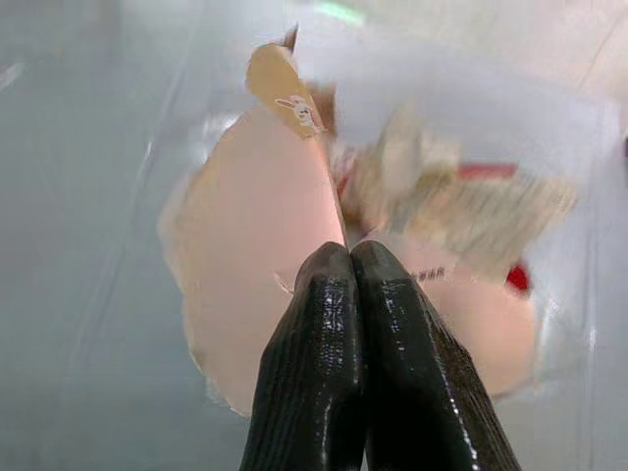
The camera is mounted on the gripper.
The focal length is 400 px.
Input: Estimate how far from the lens the spot at pixel column 326, row 320 is. Use a full sentence.
Output: From the viewpoint of this photo, the spot at pixel column 326, row 320 is 63 millimeters away.
Input: For this image, is the camera closer to the spot at pixel column 389, row 298 or not, when compared with the spot at pixel column 600, row 299?
Output: Yep.
Input: Which has the lower depth value, the spot at pixel column 306, row 135 or the spot at pixel column 344, row 332? Use a full sentence.
Output: In the comparison between the spot at pixel column 306, row 135 and the spot at pixel column 344, row 332, the closer to the camera is the spot at pixel column 344, row 332.
Input: how about the spot at pixel column 315, row 324, is it farther than 40 millimeters from the camera
Output: Yep.
Input: how far apart the spot at pixel column 326, row 320 and the spot at pixel column 600, row 299
Use a full sentence.
Output: Going straight from the spot at pixel column 326, row 320 to the spot at pixel column 600, row 299 covers 239 millimeters.
Input: Along the viewing direction, how far away is the spot at pixel column 165, row 113? Use a full sentence.
Output: The z-distance from the camera to the spot at pixel column 165, row 113 is 294 millimeters.
Input: Please determine how far apart the spot at pixel column 315, row 324 and the spot at pixel column 389, row 298 are. Use a full sentence.
Output: distance from the spot at pixel column 315, row 324 to the spot at pixel column 389, row 298 is roughly 15 millimeters
